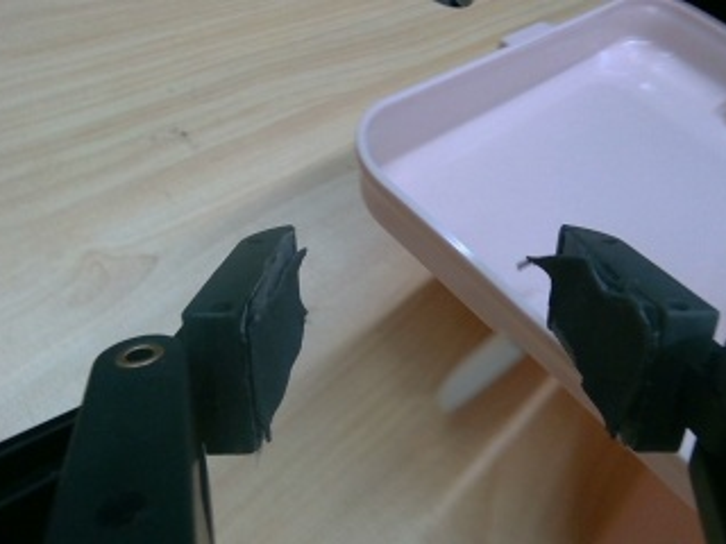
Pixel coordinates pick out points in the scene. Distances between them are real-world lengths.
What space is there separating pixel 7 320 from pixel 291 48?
0.210 meters

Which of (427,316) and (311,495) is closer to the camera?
(311,495)

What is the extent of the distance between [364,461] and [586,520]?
0.103 metres

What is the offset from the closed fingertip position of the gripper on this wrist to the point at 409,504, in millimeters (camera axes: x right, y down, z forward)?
(2, 86, 83)

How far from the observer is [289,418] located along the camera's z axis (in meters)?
0.201

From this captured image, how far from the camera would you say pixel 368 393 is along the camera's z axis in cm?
21.4

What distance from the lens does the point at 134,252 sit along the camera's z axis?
21.9 cm

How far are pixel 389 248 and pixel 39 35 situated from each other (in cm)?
21.1

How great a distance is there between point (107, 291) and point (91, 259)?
0.054 ft

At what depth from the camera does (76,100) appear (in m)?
0.249

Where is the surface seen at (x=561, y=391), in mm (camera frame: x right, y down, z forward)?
(98, 58, 236)

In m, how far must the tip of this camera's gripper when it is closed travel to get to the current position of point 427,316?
0.127

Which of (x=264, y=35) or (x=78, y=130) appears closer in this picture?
(x=78, y=130)

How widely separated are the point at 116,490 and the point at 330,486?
0.154 m

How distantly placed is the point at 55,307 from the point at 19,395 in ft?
0.116

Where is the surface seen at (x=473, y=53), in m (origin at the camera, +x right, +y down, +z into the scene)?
(0.079, -0.156, 0.345)

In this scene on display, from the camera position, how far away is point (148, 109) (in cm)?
25.6

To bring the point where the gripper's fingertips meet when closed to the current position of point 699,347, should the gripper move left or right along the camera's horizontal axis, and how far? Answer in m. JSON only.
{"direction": "right", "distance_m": 0.035}

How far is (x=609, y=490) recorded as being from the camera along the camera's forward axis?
0.217m

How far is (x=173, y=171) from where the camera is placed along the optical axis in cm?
24.3

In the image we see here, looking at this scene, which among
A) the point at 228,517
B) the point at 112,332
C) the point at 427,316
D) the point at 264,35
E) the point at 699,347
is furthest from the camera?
the point at 264,35

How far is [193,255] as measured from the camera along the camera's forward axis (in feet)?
0.739

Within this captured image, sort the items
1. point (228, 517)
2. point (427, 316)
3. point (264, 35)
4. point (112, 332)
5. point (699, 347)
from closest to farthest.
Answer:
point (699, 347)
point (228, 517)
point (112, 332)
point (427, 316)
point (264, 35)

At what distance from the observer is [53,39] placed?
26.3cm

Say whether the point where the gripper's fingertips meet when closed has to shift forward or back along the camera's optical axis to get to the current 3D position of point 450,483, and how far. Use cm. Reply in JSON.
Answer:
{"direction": "forward", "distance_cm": 9.1}

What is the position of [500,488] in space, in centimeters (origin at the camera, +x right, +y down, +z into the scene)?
(5.9, 9.3, 20.7)
